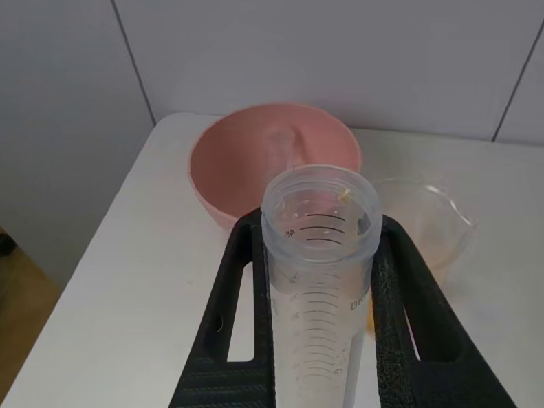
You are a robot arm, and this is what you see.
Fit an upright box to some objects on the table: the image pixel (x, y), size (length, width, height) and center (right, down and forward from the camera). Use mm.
pink bowl: [230, 168], [148, 118, 74], [-4, -23, 429] mm

